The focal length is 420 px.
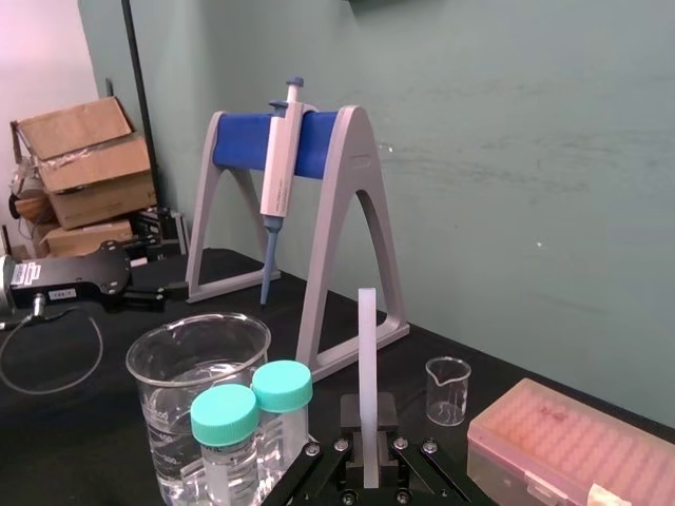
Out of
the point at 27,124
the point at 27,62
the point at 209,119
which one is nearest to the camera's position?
the point at 209,119

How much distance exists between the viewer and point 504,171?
26.69 inches

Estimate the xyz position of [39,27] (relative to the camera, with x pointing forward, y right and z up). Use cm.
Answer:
(203.8, -149.3, 114.7)

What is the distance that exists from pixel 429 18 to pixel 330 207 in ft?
1.65

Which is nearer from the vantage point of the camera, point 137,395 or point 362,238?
point 137,395

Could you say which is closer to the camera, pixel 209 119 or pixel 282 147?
pixel 282 147

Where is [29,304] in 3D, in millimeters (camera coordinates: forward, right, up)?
(374, -285, -40)

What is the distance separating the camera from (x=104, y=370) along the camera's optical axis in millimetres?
461

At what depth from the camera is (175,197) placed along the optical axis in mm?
1750

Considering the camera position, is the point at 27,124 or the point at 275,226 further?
the point at 27,124

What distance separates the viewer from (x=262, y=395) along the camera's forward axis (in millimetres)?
225

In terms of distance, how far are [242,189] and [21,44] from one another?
218.7cm

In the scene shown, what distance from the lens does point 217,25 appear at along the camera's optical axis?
3.895ft

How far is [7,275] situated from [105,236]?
55.53 inches

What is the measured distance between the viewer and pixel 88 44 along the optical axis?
2.15 metres

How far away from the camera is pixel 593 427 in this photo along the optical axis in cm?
28.8

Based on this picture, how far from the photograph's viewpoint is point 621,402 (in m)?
0.63

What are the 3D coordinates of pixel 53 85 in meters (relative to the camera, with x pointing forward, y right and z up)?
(2.128, -1.493, 0.901)

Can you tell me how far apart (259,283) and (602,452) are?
532 millimetres

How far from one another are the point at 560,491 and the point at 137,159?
5.917 feet

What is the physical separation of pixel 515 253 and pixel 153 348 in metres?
0.59

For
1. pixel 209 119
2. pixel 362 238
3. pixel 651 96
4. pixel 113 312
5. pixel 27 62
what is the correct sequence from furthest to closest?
1. pixel 27 62
2. pixel 209 119
3. pixel 362 238
4. pixel 651 96
5. pixel 113 312

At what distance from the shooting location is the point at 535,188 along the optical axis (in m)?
0.65
